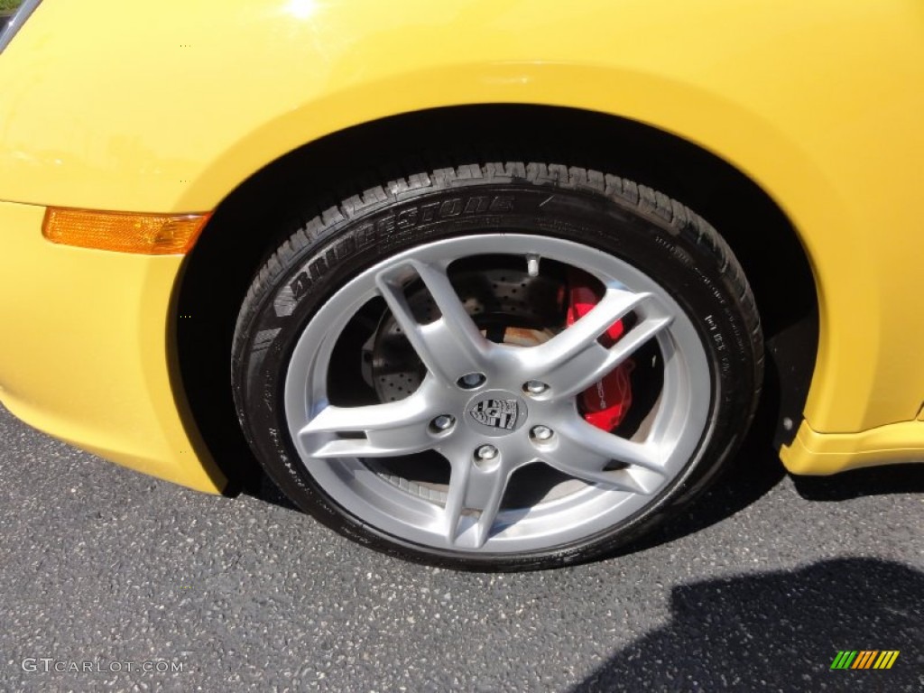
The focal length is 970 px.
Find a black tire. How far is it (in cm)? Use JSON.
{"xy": [498, 210], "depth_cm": 108.4}
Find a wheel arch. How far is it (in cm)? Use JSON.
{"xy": [491, 142], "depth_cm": 110.2}
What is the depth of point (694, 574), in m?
1.364
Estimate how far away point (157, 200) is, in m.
1.064
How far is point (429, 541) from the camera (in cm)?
133.3
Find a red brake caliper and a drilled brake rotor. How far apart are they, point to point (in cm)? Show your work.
Red brake caliper: pixel (618, 381), depth ≈ 133.0 cm
Drilled brake rotor: pixel (488, 309), depth ≈ 127.0 cm
Difference across the image ≈ 20.3 cm
Depth difference = 133.0 - 127.0 = 6.0 cm
Straight-line distance = sqrt(difference across the image^2 + depth difference^2) = sqrt(20.3^2 + 6.0^2) = 21.2 cm
